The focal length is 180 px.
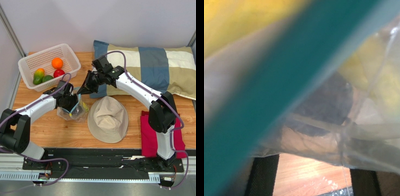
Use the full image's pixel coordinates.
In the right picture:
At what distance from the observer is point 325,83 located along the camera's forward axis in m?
0.163

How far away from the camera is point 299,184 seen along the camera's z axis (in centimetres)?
25.4

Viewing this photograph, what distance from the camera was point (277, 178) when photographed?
9.19 inches

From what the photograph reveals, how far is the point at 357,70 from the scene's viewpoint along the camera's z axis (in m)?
0.165

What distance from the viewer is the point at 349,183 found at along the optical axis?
0.287 m

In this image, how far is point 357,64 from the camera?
0.539 feet

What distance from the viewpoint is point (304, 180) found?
9.91 inches

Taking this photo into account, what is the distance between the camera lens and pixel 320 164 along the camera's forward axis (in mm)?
242
